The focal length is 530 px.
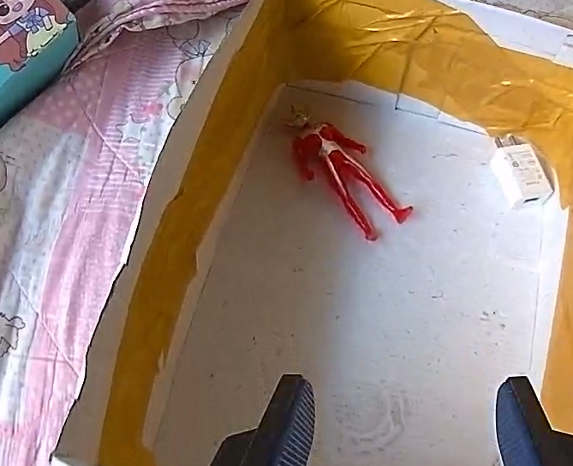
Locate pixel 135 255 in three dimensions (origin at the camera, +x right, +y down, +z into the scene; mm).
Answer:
(-72, 10, 243)

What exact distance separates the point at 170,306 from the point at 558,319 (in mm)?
228

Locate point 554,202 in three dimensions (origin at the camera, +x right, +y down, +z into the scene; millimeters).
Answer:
(192, -24, 346)

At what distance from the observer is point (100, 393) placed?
0.734ft

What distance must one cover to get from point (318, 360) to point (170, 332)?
9.0 centimetres

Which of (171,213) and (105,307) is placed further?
(171,213)

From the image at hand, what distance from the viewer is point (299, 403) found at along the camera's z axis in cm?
11.2

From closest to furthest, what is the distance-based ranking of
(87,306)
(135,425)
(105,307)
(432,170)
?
(105,307), (135,425), (87,306), (432,170)

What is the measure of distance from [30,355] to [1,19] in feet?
0.81

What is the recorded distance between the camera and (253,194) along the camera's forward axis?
36.6 centimetres

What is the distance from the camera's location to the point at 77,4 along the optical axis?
468mm

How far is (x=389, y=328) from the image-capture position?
0.32 meters

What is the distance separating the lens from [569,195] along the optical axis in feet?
1.01

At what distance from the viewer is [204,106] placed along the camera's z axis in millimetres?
276

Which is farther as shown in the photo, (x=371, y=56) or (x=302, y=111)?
(x=302, y=111)

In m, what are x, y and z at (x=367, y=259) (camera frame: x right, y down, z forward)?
(0.053, 0.017, 0.342)

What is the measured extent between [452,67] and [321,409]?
0.24 metres

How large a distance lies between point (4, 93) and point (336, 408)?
0.32 m

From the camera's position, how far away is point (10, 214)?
36.1cm

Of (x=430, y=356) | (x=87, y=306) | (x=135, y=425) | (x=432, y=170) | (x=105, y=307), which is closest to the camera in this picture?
(x=105, y=307)

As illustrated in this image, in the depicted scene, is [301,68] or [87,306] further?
[301,68]

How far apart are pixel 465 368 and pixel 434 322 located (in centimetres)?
3.6

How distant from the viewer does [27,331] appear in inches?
13.07
